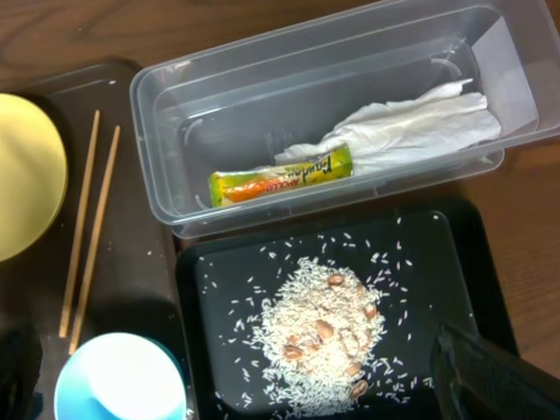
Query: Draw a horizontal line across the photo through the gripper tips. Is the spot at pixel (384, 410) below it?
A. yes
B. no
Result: A.
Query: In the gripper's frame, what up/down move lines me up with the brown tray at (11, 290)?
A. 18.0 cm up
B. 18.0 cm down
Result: B.
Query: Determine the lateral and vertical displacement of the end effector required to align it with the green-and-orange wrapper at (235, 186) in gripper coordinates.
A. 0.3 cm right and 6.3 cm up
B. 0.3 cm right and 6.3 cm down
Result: B.
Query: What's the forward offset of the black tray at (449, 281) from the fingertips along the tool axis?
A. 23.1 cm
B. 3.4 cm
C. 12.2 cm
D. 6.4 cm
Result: A.
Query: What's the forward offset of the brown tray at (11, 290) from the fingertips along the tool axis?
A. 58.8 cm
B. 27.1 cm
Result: B.
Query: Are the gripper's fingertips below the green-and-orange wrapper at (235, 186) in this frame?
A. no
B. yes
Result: B.
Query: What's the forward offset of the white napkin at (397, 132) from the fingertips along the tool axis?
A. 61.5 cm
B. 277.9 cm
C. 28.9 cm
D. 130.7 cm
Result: C.
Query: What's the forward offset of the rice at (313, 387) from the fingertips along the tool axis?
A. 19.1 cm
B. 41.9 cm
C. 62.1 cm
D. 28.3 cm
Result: A.
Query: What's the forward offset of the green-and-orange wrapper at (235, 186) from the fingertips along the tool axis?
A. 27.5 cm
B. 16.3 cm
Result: A.
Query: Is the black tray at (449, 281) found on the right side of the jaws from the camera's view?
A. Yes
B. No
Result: A.
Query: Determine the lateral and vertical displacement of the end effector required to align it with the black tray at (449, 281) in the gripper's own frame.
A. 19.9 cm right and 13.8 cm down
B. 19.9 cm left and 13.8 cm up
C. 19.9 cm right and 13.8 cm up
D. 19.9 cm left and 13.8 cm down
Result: A.
